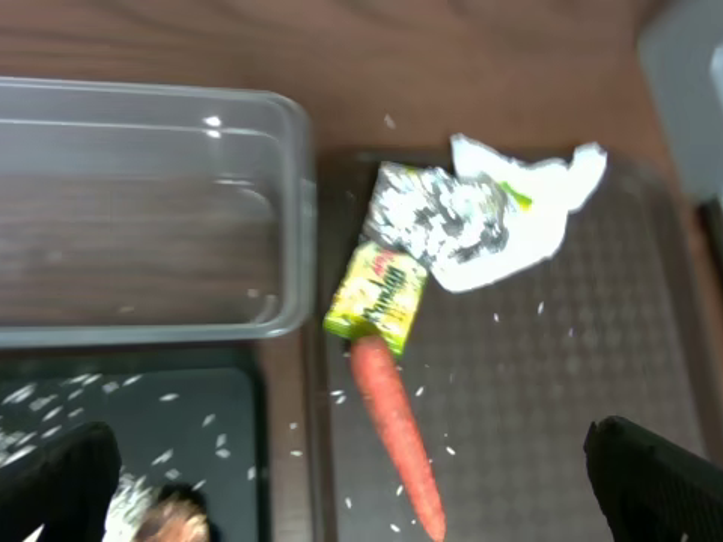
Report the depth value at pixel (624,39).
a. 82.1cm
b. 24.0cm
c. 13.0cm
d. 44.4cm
d. 44.4cm
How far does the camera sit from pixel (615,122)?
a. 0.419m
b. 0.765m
a. 0.419m
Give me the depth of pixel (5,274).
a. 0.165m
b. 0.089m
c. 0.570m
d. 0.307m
d. 0.307m
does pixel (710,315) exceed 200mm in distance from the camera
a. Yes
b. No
a. Yes
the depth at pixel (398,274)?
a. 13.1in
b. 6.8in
a. 13.1in
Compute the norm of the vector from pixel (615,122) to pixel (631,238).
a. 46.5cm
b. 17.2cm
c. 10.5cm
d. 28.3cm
c. 10.5cm
